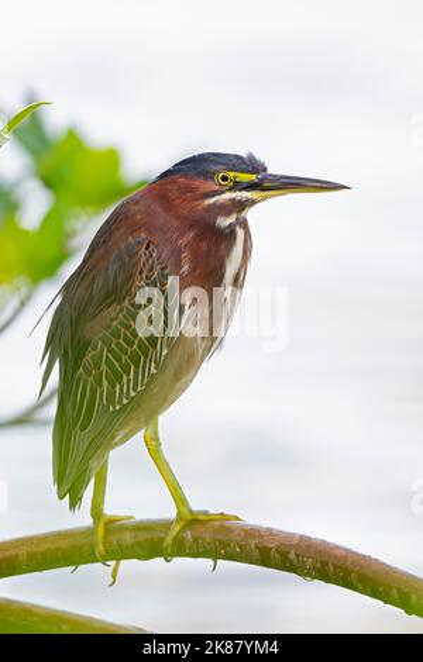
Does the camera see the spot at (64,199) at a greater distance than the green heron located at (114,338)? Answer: no
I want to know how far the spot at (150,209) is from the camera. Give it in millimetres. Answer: 931
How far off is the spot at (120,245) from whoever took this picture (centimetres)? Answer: 93.6
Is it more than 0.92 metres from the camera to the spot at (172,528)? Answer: no
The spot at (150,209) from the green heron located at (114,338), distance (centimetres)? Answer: 8.5
